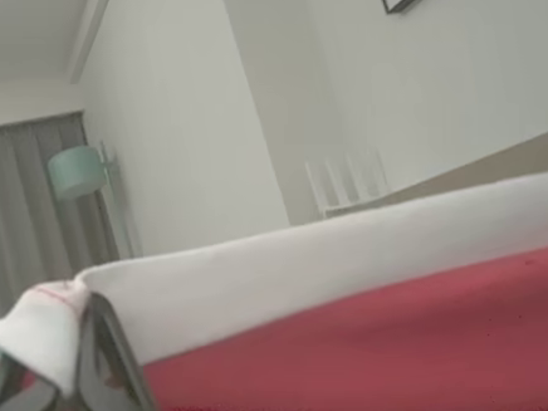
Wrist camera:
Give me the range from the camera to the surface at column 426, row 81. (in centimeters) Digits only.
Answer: 177
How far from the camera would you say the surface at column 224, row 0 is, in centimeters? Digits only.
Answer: 201
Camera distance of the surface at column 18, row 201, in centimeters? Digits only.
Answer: 335
